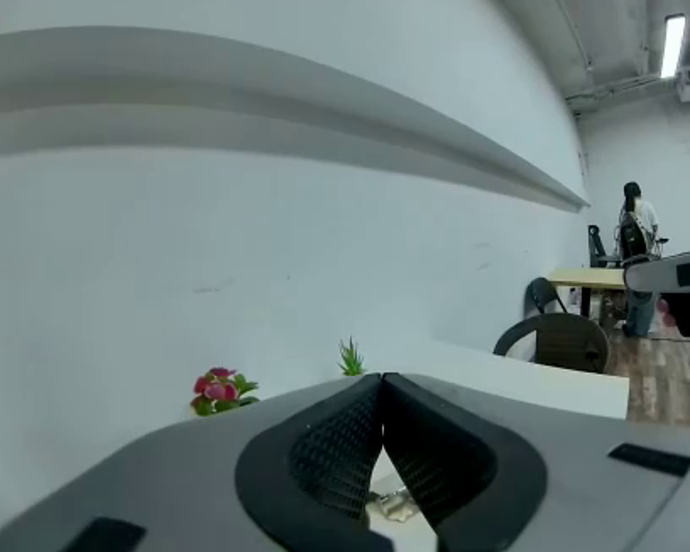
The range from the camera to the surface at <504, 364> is 592 mm.
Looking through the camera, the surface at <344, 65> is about 468 mm away.
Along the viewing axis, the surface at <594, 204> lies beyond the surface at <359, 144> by 2405 mm.
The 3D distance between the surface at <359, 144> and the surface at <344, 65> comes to 246 mm.
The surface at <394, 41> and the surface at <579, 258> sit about 3984 mm from each other.
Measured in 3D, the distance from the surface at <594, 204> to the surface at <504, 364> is 4818 mm.
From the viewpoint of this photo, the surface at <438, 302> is 915 mm away.
